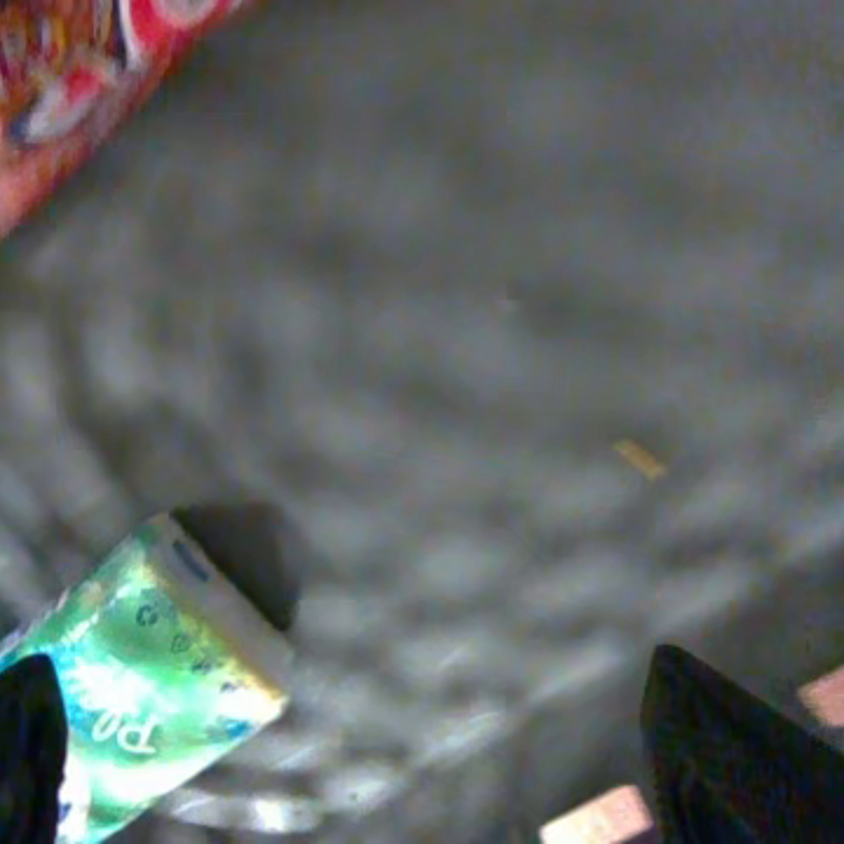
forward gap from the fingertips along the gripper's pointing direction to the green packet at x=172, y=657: 5.8 centimeters
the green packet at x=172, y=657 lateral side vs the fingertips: Left
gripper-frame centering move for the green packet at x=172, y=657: Left 4.1 centimeters, then down 4.9 centimeters
